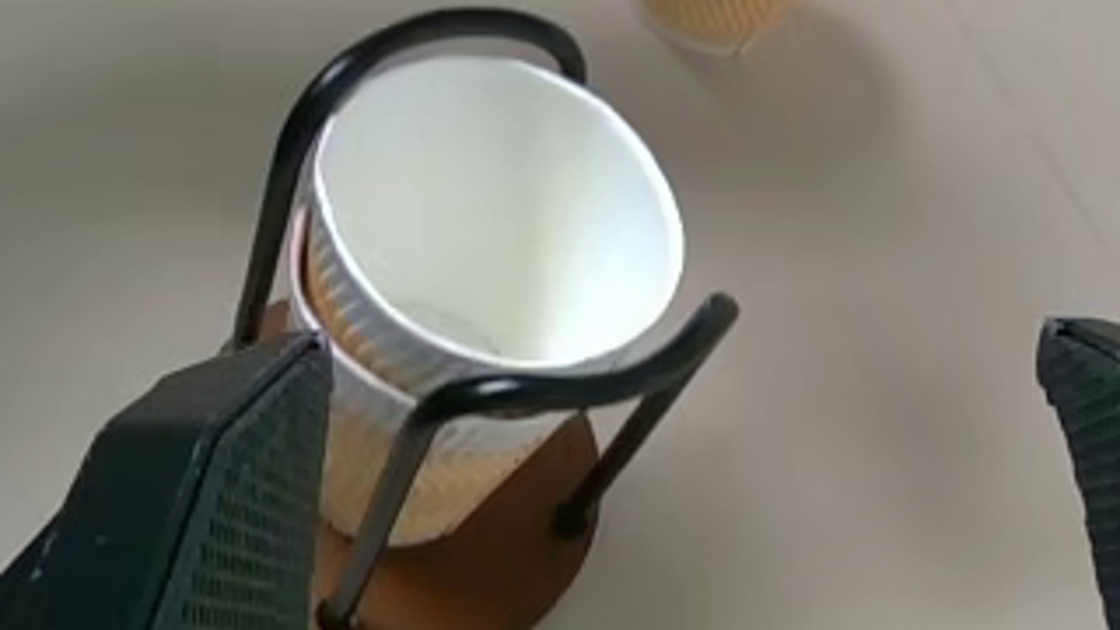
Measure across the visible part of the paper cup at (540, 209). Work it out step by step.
Physical size ≈ 7.2 cm
Edge pixels: (310, 242), (671, 191)
Size in pixels = √((671 − 310)² + (242 − 191)²) = 365 px
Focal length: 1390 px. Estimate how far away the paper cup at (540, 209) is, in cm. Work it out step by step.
Depth = focal length × physical size ÷ size in pixels = 1390 × 7.2 ÷ 365 = 27.4 cm
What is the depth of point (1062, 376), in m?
0.10
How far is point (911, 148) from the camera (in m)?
0.47
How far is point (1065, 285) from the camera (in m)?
0.45
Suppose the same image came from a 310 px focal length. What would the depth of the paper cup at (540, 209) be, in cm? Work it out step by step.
Depth = focal length × physical size ÷ size in pixels = 310 × 7.2 ÷ 365 = 6.1 cm
